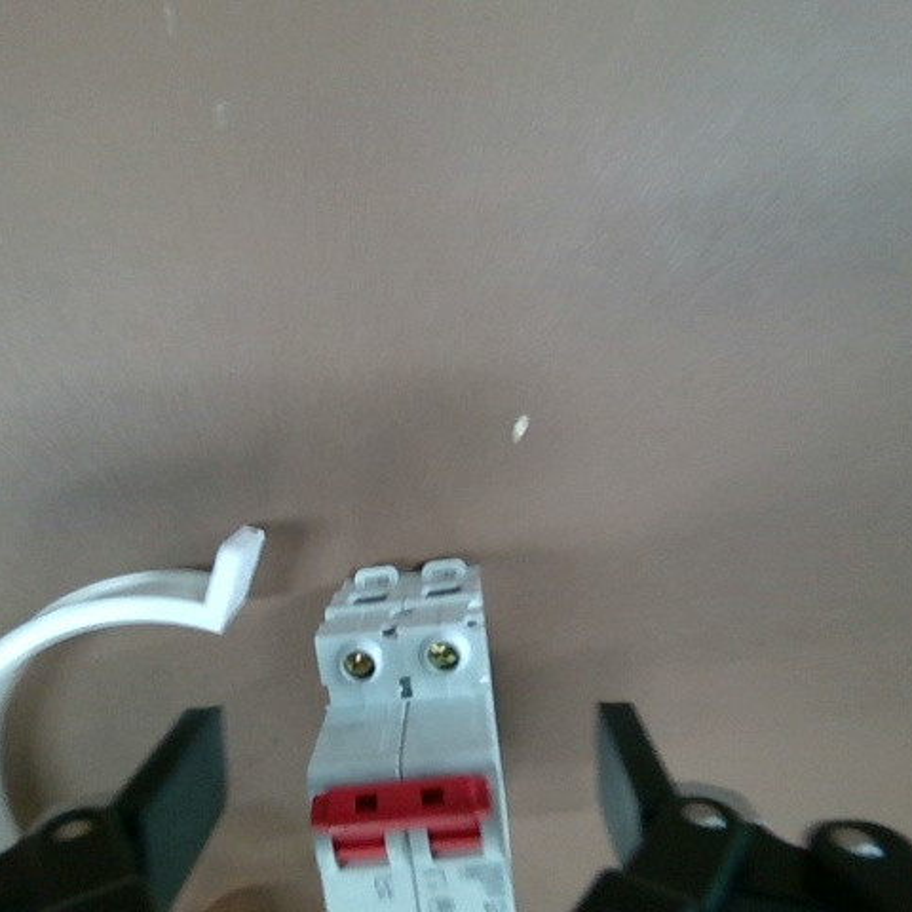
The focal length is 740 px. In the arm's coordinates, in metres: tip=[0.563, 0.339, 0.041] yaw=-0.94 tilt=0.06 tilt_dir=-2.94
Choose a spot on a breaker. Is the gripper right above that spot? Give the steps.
Breaker: pixel (409, 760)
Going straight down, the gripper lands at: (410, 726)
Error right in the picture: about 0.002 m
Error up in the picture: about 0.010 m, after correcting for the viewing angle (in raw pixels, the point is below the landing spot)
Picture right, in the arm's axes = (cos(yaw), sin(yaw)) = (cos(-0.94), sin(-0.94)) = (0.590, -0.808)
Picture up, in the arm's axes = (-sin(yaw), cos(yaw)) = (0.808, 0.590)
Move = error right * picture right + error up * picture up = 0.002 * (0.590, -0.808) + 0.010 * (0.808, 0.590) = (0.009, 0.004) m
Target = tip + move = (0.563, 0.339) + (0.009, 0.004) = (0.572, 0.343) m
Length of the move = sqrt(0.009^2 + 0.004^2) = 0.010 m
Lined up (within 0.02 m)? 0.010 < 0.02, so yes
